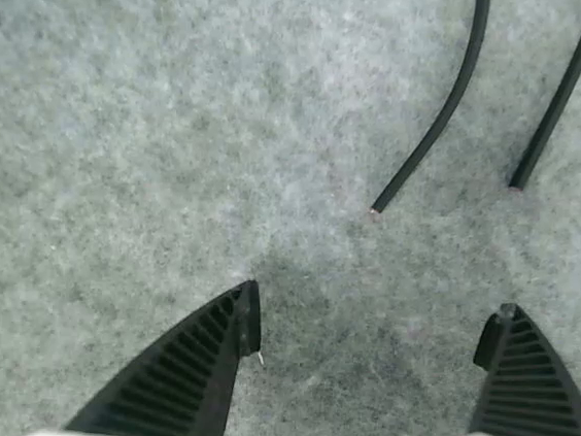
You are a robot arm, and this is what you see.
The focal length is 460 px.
What's the depth to the surface at 29,226?
128 mm

What's the depth to the surface at 284,426?
138 mm

The surface at 546,175 — depth?
151 mm

Depth to the surface at 195,42, please.
134 mm

how far is it the surface at 284,426 to the surface at 546,175
115 mm

Give the depth of the surface at 526,257 relative to the camera.
150 mm

Estimate the camera's range to the surface at 173,62.
133 mm

